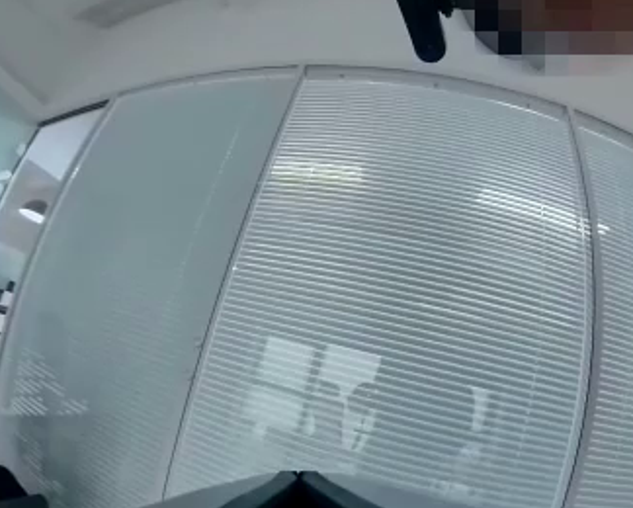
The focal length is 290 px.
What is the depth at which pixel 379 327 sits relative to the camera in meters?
0.756

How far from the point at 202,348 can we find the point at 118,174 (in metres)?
0.947

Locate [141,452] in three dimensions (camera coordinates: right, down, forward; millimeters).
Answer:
(-537, 582, 666)

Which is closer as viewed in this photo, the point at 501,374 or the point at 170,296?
the point at 501,374

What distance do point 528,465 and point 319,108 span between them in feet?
4.416

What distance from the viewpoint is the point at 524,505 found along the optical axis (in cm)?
49.4

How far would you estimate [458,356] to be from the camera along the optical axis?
69.6 cm

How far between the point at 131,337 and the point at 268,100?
1063mm

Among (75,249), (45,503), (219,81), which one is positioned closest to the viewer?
(45,503)

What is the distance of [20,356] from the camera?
0.879m

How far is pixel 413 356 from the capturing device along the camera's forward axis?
0.710 meters

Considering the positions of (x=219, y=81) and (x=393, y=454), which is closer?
(x=393, y=454)

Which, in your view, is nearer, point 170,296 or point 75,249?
point 170,296

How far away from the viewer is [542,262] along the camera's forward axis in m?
0.779

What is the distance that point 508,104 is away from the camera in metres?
1.064

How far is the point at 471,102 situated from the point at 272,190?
0.839 meters

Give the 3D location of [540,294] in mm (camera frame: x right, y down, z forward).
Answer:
(637, 82, 740)

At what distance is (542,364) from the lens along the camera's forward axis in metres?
0.655

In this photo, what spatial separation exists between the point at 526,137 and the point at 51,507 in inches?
89.37

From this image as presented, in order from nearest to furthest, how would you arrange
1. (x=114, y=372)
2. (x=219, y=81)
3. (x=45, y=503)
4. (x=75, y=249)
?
(x=45, y=503) < (x=114, y=372) < (x=75, y=249) < (x=219, y=81)

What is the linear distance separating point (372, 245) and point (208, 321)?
1.751ft

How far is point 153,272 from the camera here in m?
0.932

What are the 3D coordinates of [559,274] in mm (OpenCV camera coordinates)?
(718, 23, 757)
